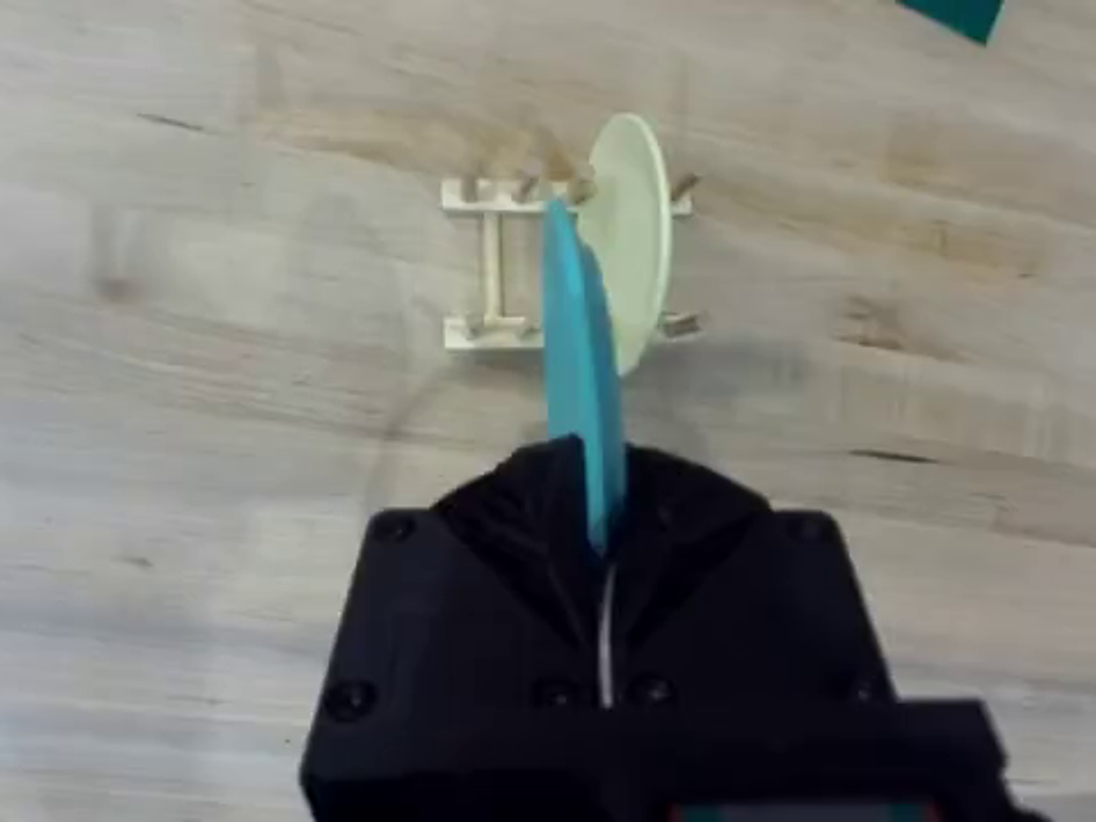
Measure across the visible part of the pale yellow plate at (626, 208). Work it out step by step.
Physical span: about 11.0 cm
Edges: (618, 115), (634, 368)
Span in pixels = sqrt((634 - 618)^2 + (368 - 115)^2) = 254 px
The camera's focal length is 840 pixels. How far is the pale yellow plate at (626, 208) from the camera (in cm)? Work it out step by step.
Depth = focal length * physical span / span in pixels = 840 * 11.0 / 254 = 36.4 cm
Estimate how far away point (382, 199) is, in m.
0.416
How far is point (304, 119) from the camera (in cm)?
41.0
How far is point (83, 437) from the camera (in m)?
0.393
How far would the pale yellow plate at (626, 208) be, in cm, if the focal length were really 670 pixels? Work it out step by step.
Depth = focal length * physical span / span in pixels = 670 * 11.0 / 254 = 29.0 cm
